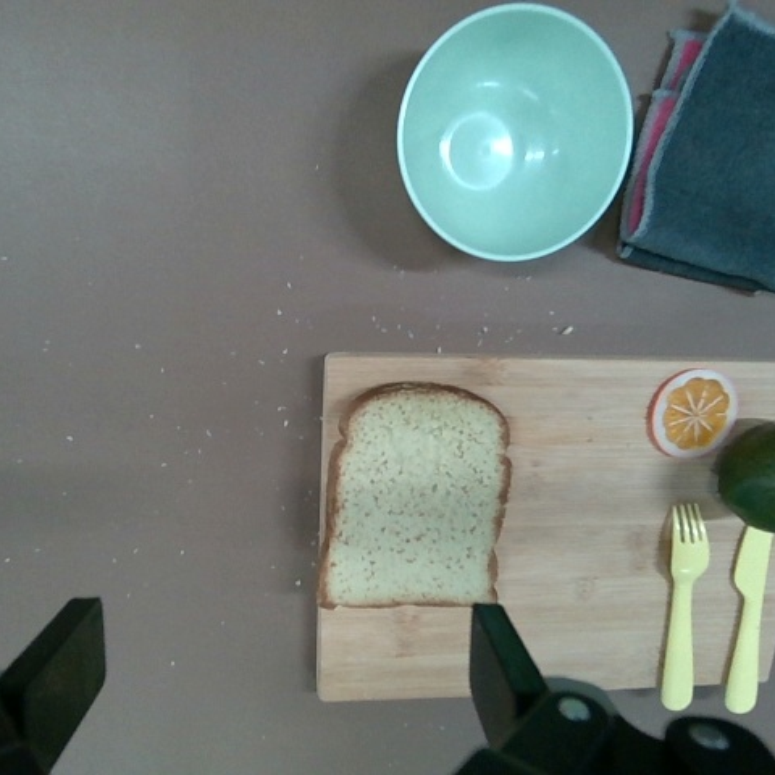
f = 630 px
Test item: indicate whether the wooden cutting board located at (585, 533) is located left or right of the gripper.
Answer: Right.
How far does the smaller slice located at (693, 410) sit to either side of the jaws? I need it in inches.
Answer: 9.4 inches to the right.
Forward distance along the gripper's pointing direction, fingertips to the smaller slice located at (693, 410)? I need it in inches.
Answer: 8.9 inches.
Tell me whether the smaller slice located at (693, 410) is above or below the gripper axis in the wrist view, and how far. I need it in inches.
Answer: 0.8 inches up.
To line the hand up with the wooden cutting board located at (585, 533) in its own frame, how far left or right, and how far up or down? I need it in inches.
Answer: 7.0 inches to the right, 2.4 inches down.
